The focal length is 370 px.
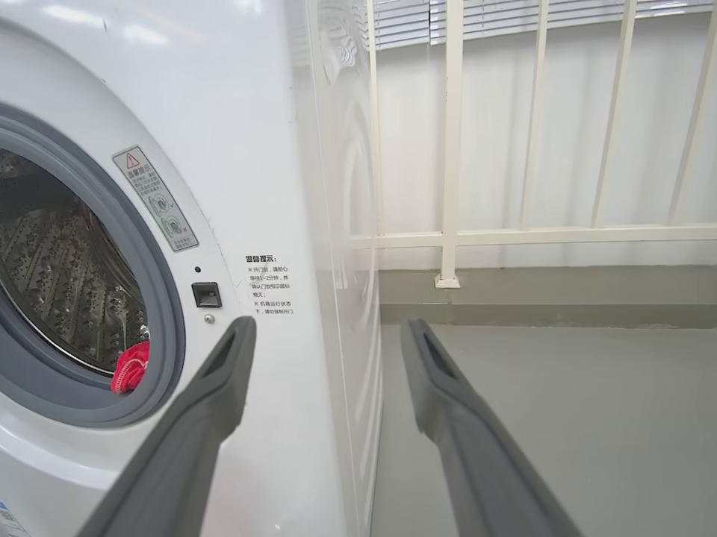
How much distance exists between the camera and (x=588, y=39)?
1094mm

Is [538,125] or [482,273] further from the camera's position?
[482,273]

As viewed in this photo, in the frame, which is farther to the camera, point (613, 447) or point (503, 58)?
point (503, 58)

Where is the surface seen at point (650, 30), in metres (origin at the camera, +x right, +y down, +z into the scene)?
(0.756, -0.618, 1.044)

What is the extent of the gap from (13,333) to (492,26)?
1.30 metres

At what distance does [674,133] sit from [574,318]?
0.58m

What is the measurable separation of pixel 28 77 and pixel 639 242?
1.40 metres

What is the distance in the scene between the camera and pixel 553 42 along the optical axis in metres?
1.11

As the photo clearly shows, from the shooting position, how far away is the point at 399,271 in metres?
1.40

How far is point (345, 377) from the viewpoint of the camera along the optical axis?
336mm

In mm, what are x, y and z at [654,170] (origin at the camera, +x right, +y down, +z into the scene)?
(843, -279, 1145)

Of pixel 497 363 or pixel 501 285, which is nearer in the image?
pixel 497 363

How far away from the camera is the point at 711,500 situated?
59.2 centimetres

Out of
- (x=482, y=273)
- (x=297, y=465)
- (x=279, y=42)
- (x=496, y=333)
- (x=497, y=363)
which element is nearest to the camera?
(x=279, y=42)

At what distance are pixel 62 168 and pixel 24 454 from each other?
39.4 cm

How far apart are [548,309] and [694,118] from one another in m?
0.60

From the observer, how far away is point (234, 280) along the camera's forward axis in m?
0.26

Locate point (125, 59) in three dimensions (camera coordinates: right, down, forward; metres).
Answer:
(-0.142, -0.129, 0.216)

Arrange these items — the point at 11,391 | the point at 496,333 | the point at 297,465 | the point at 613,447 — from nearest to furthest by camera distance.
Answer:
the point at 297,465, the point at 11,391, the point at 613,447, the point at 496,333

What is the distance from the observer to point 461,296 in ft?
3.89

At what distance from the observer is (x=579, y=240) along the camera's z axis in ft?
3.87

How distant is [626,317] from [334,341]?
1090 millimetres

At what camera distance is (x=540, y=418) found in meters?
0.79
